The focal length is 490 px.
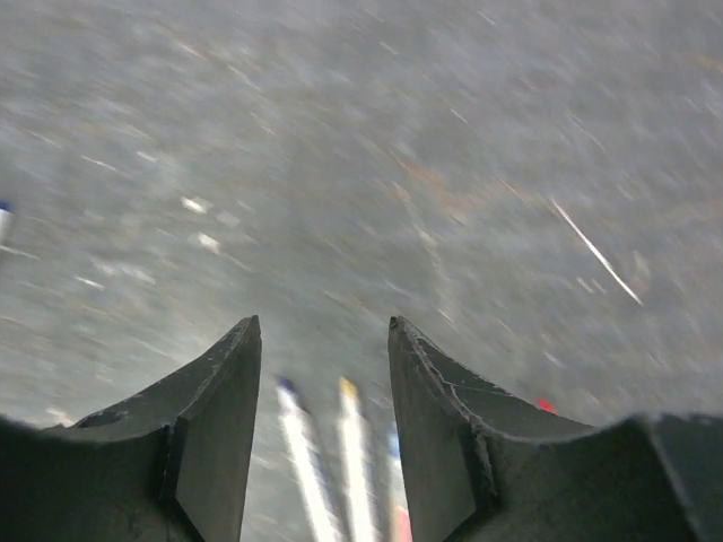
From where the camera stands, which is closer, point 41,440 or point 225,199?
point 41,440

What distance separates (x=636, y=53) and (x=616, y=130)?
0.053 m

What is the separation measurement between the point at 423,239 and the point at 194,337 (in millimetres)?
141

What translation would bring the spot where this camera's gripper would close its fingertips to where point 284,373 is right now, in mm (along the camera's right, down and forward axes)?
(-31, 39, 117)

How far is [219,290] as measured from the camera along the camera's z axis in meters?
0.276

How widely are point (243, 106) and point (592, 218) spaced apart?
0.712 feet

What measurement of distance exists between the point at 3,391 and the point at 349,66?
282 mm

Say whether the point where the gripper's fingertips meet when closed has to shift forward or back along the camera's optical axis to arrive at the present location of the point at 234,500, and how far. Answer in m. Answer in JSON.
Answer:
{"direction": "back", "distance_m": 0.050}

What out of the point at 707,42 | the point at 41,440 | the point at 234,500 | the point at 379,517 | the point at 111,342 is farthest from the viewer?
the point at 707,42

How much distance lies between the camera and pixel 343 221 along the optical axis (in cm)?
28.4

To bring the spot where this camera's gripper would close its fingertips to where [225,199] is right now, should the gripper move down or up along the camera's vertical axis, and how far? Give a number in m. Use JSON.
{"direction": "up", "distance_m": 0.060}

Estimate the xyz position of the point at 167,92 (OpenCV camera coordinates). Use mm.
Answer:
(-124, -114, 303)

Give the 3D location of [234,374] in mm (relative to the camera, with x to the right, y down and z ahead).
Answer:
(-26, 21, 98)

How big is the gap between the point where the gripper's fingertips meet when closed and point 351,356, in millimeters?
123

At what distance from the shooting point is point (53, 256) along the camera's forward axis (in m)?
0.281

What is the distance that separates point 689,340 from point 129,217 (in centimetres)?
32.3

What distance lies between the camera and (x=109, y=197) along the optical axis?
0.288 m

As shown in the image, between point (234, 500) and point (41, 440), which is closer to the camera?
point (41, 440)

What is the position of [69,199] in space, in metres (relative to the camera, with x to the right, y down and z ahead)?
(-0.180, -0.044, 0.288)

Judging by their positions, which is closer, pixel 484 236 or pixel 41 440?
pixel 41 440

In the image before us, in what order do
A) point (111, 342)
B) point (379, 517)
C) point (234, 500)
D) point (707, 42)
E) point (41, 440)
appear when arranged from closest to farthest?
1. point (41, 440)
2. point (234, 500)
3. point (379, 517)
4. point (111, 342)
5. point (707, 42)

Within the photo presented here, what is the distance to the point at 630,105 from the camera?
0.299 metres

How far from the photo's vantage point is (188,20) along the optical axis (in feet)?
1.029

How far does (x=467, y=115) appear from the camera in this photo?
0.298 metres

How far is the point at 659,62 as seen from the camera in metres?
0.304

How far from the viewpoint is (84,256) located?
0.921ft

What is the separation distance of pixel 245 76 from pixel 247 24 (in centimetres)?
3.8
